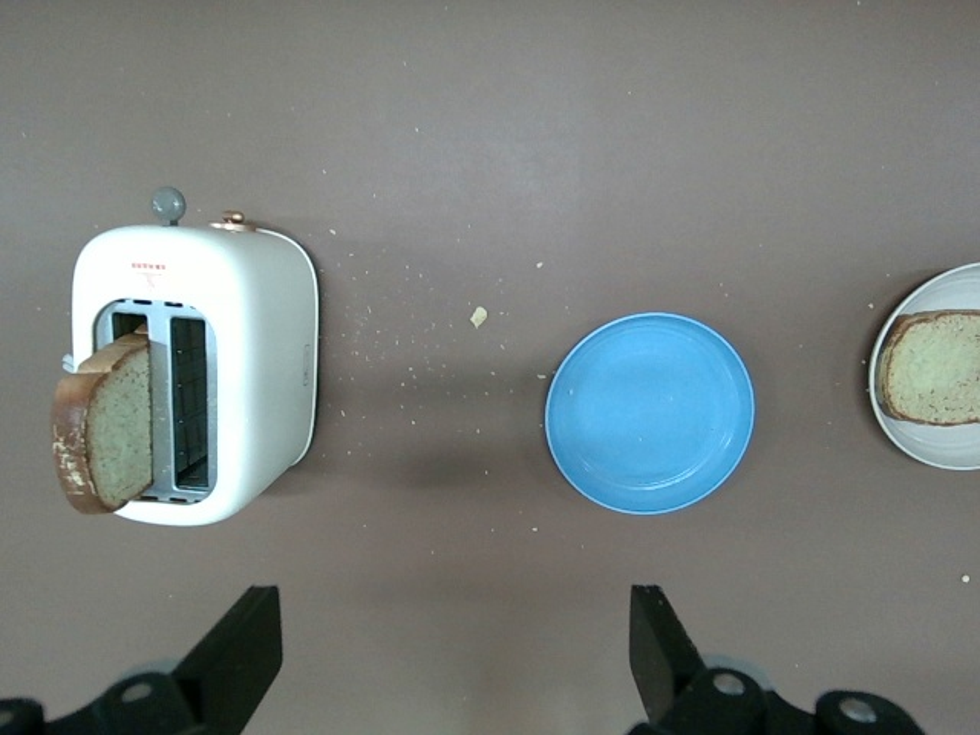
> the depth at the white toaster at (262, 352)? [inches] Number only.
17.3
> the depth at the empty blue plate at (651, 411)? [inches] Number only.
22.8
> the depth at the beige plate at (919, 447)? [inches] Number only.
22.5
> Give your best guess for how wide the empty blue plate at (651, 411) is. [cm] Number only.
20.0
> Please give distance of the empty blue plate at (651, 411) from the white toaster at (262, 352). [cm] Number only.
35.8
